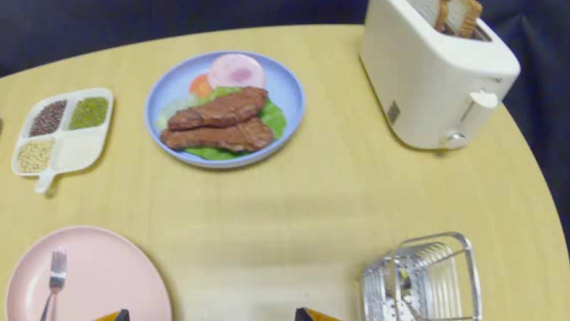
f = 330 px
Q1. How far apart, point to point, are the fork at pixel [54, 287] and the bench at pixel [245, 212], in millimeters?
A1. Around 238 millimeters, point to point.

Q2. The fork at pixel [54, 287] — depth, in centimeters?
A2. 26.1 centimeters from the camera.

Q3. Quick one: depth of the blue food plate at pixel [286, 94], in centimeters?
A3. Approximately 42.6 centimeters.

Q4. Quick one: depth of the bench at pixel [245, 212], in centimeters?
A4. Depth: 34.2 centimeters.

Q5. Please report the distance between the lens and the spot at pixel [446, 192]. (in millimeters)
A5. 370 millimeters from the camera.

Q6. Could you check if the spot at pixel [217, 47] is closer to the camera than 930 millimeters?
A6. yes

